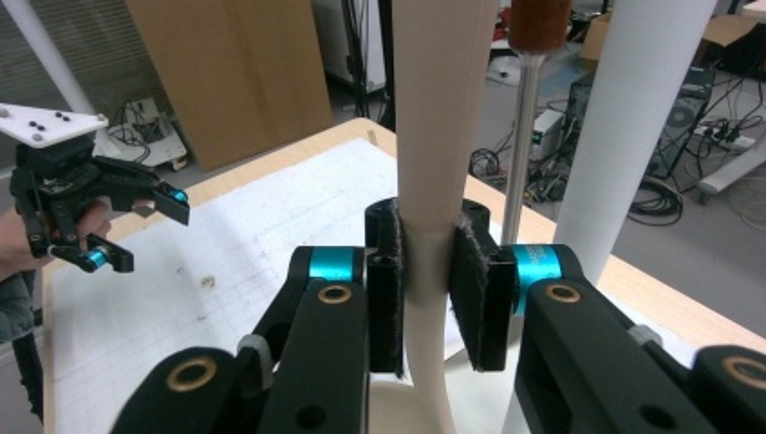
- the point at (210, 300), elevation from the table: 0.0 centimeters
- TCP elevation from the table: 26.8 centimeters
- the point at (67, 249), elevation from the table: 15.3 centimeters
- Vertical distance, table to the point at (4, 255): 12.8 centimeters
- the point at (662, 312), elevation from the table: 0.0 centimeters
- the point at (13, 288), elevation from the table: 7.5 centimeters
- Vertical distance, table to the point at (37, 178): 19.3 centimeters
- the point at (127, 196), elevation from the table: 14.8 centimeters
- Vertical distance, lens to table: 34.5 centimeters
